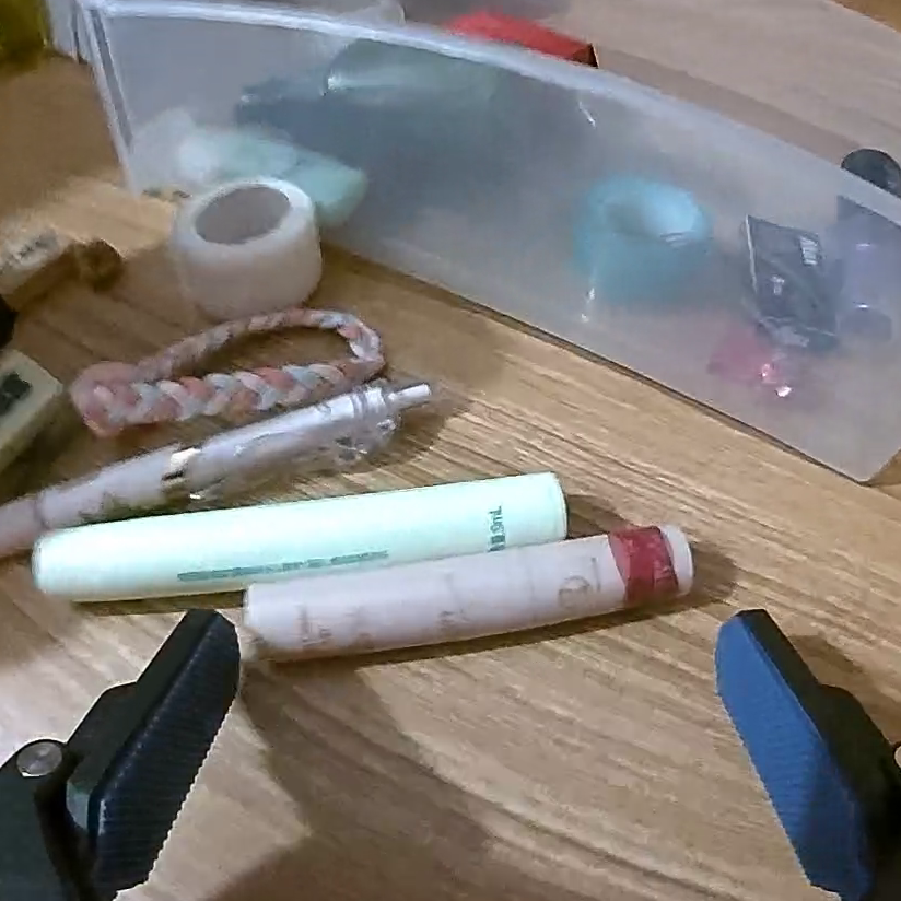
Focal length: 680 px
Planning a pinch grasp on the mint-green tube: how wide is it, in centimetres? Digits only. 1.4
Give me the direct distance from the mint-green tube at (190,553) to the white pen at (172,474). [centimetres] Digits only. 2.3
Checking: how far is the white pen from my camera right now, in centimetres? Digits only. 13.3
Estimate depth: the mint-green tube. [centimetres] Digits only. 12.0
